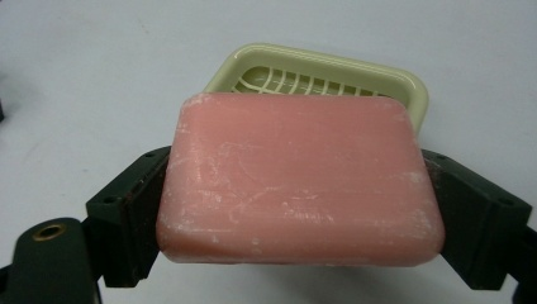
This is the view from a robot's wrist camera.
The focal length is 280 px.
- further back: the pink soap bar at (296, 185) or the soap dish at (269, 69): the soap dish
